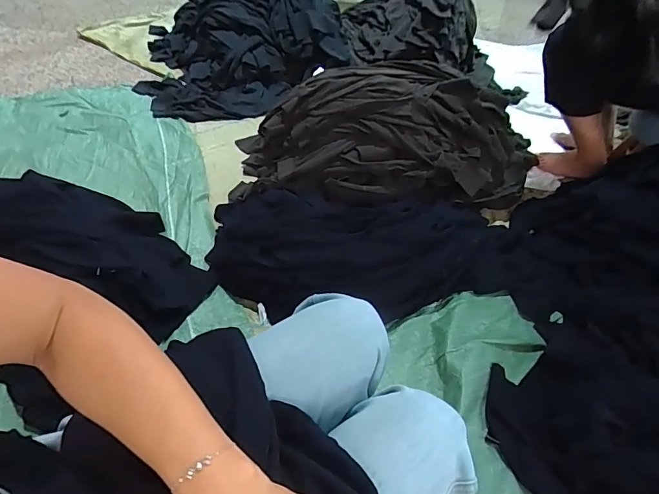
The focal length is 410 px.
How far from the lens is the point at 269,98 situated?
59.29 inches

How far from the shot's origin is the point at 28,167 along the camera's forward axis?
1.199 metres

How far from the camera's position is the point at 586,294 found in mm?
929

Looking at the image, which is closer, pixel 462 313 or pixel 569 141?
pixel 462 313

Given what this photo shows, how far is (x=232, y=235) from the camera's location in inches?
40.37

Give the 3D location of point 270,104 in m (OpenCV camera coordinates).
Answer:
(-0.213, -0.516, 1.478)

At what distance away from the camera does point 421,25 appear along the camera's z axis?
1.544 metres

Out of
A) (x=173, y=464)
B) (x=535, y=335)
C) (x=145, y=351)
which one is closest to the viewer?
(x=173, y=464)

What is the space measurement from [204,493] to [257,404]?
13.2 cm

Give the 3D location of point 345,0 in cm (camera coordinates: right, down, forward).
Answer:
(8.6, -135.2, 224.4)

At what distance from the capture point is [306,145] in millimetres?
1157

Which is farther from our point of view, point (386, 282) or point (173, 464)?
point (386, 282)

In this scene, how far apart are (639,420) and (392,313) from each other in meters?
0.467

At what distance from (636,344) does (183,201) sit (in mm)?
1122

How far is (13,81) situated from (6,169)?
58.9 centimetres

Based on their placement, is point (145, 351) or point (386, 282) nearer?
point (145, 351)

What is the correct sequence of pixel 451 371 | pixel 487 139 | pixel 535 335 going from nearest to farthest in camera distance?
pixel 451 371 → pixel 535 335 → pixel 487 139

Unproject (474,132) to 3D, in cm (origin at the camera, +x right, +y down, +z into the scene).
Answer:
(38.6, -30.4, 108.8)

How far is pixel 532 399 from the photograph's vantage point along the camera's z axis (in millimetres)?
775

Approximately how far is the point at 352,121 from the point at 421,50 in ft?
2.169

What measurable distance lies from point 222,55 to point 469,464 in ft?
5.196

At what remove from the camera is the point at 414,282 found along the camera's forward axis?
905mm

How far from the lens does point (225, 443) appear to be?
0.301m
